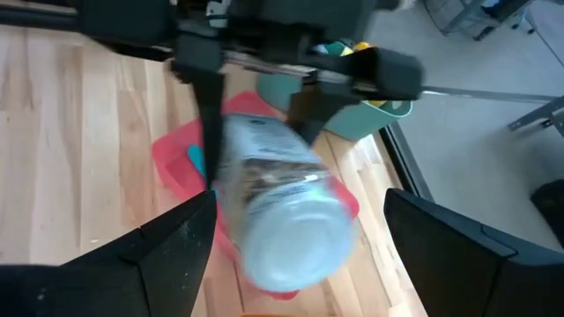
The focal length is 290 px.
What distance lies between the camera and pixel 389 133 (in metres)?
0.61

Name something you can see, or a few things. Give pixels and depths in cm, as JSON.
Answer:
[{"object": "jar", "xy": [282, 230], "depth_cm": 10.6}]

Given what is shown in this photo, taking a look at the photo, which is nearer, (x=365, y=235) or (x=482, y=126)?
(x=365, y=235)

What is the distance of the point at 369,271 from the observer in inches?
18.32

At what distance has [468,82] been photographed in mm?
2778

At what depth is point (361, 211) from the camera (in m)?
0.51

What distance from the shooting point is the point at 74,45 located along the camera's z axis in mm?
450

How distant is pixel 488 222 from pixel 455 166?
0.44m

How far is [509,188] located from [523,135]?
0.81 m

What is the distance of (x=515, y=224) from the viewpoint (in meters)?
2.08

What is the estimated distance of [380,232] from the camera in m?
0.51

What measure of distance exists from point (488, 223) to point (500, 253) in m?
2.41

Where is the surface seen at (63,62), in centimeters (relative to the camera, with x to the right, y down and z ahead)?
(-33.3, -14.7, 43.1)

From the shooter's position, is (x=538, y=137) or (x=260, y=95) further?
(x=538, y=137)

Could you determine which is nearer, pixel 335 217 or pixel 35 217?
pixel 335 217

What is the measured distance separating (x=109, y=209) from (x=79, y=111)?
15.5 centimetres

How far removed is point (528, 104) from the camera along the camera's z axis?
3036 millimetres

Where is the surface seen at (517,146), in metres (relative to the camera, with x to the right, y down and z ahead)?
(2.109, -0.108, 2.557)
